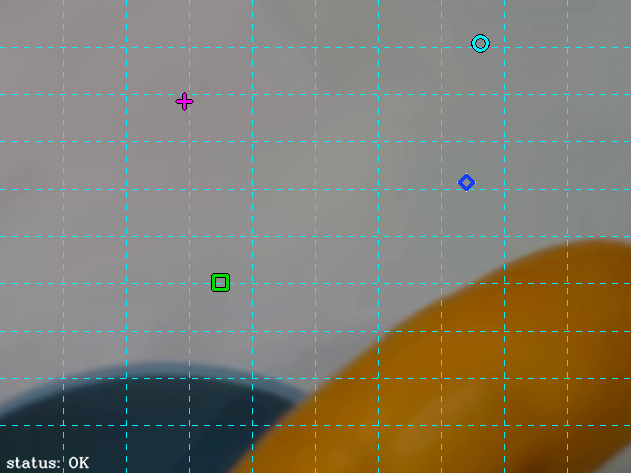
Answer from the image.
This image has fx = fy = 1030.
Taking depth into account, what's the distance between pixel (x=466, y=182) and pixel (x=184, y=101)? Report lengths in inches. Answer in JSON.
{"answer_in": 3.6}
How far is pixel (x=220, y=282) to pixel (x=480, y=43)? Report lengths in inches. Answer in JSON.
{"answer_in": 4.3}
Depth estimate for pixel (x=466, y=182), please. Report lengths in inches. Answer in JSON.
{"answer_in": 11.6}
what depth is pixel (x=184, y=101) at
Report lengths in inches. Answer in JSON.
{"answer_in": 12.4}
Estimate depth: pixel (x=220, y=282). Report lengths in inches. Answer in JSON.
{"answer_in": 11.3}
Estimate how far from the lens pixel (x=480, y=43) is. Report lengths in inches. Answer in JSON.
{"answer_in": 12.5}
